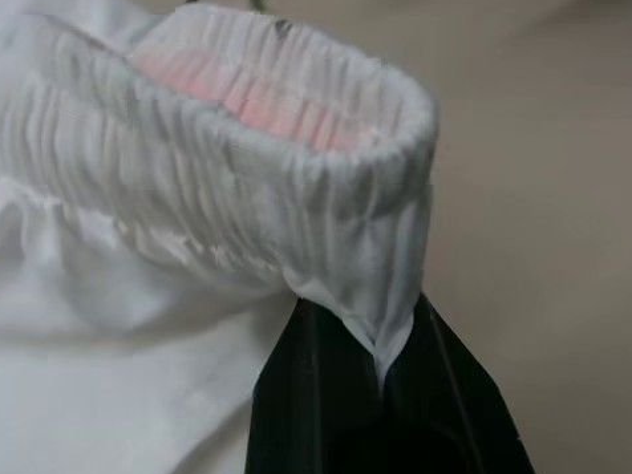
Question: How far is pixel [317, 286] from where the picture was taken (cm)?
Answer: 6.8 cm

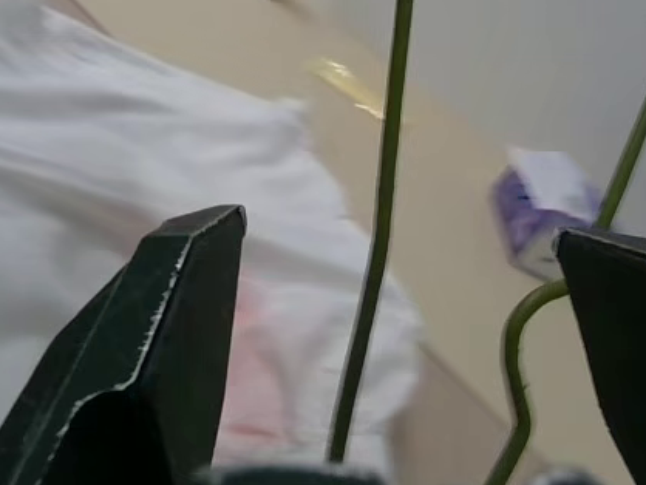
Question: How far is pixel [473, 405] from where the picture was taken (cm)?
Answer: 34.5 cm

